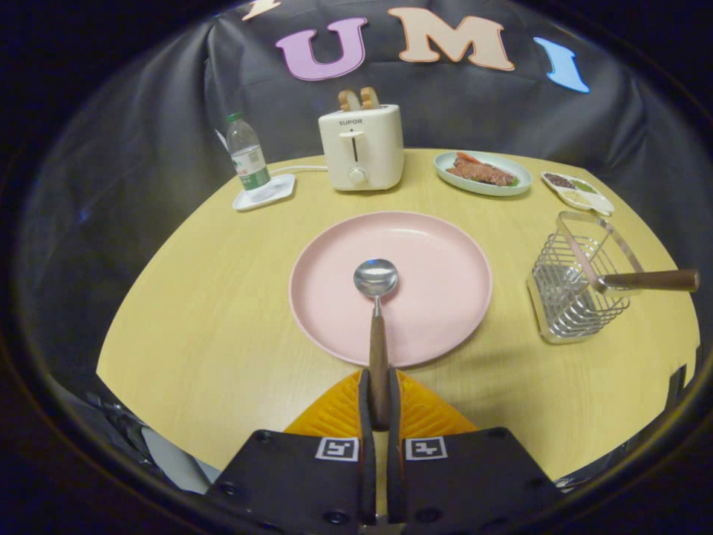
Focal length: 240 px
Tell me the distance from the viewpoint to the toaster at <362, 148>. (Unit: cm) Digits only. 34.0
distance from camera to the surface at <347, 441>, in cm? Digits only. 6.3
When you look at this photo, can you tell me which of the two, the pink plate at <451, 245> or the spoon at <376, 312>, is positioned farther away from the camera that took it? pink plate
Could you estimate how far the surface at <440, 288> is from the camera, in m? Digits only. 0.238
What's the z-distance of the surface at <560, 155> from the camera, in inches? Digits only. 19.1
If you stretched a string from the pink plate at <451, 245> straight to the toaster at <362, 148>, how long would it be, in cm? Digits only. 22.2
